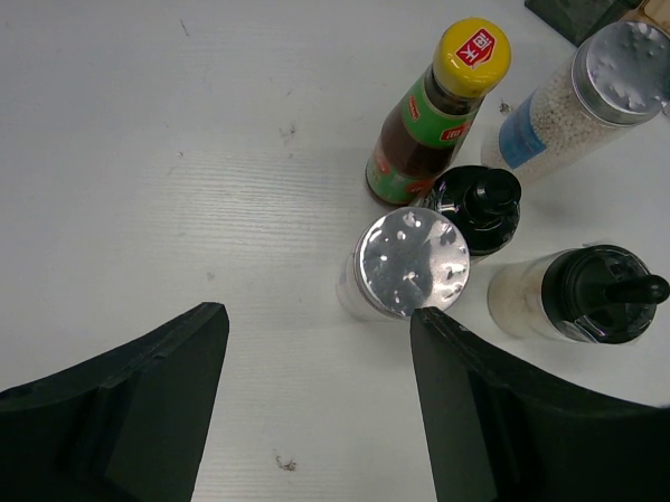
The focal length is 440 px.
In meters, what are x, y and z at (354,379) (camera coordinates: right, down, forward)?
(0.015, 0.104, 0.350)

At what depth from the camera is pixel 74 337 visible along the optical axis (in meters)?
0.341

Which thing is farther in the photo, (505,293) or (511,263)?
(511,263)

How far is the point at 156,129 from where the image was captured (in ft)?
1.219

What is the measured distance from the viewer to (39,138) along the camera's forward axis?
364mm

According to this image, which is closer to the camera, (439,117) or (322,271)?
(439,117)

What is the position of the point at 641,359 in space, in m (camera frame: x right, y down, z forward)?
(0.262, 0.093, 0.367)

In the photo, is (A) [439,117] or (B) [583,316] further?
(B) [583,316]

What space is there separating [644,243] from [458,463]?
38.0 centimetres

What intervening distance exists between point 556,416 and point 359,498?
0.326m

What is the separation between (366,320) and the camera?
35.8cm

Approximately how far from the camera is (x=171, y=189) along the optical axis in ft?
1.195

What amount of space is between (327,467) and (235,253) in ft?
0.612

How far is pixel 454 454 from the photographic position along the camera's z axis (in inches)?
3.95

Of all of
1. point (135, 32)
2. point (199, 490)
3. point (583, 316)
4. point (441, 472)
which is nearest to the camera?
point (441, 472)

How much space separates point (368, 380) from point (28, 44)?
406mm

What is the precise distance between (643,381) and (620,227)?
0.439ft

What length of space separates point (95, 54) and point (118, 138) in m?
0.079

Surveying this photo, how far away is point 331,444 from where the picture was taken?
0.341 m

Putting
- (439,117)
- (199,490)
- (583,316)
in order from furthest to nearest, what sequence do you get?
(199,490), (583,316), (439,117)

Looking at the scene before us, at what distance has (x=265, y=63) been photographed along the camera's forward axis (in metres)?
0.387

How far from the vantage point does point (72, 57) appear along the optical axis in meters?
0.376

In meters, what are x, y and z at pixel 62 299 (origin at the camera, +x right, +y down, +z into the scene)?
(-0.218, 0.039, 0.345)
